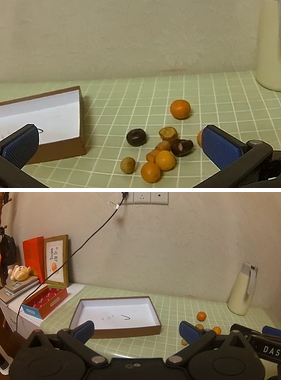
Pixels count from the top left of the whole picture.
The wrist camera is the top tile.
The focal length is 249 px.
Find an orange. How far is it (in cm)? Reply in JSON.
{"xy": [180, 109], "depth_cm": 49.3}
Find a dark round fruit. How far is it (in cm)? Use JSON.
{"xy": [136, 137], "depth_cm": 45.4}
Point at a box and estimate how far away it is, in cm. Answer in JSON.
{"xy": [58, 148], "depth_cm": 44.3}
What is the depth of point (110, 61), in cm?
73.4
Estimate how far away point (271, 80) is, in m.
0.51
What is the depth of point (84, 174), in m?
0.41
